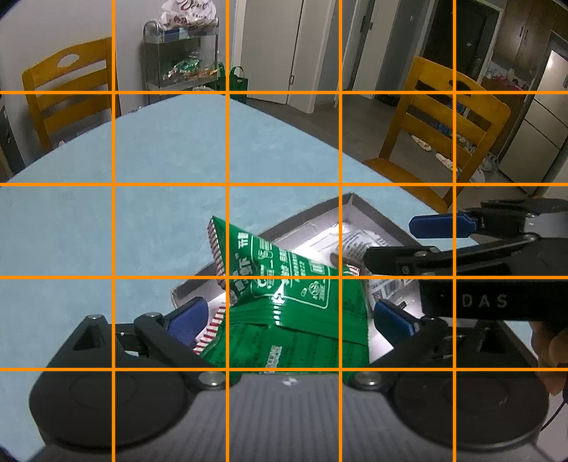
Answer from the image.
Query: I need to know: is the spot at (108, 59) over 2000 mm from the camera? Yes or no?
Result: no
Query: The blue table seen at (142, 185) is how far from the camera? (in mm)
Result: 284 mm
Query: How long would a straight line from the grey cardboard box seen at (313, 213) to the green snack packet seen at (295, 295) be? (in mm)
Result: 137 mm
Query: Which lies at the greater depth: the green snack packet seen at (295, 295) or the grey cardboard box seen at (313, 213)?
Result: the grey cardboard box
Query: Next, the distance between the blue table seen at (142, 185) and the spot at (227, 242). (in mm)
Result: 227 mm
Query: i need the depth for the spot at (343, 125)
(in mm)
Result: 2223 mm
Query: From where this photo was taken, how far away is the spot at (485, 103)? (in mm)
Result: 656 mm
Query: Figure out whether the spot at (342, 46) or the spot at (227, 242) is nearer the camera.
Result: the spot at (227, 242)
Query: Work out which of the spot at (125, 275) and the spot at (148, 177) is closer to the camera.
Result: the spot at (125, 275)
